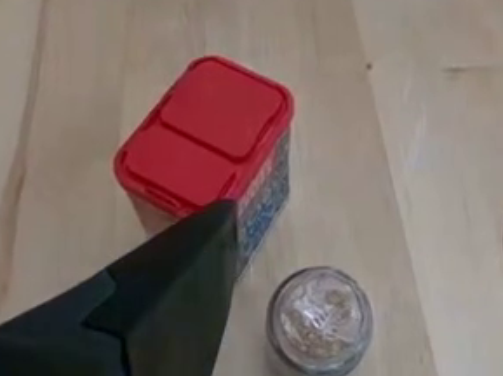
1. Compute the depth of the jar at pixel [319, 319] in camera coordinates.
Options: 103 mm | 53 mm | 198 mm | 381 mm
198 mm
2. Give me the width of the jar at pixel [319, 319], please.
Options: 89 mm | 58 mm | 38 mm
38 mm
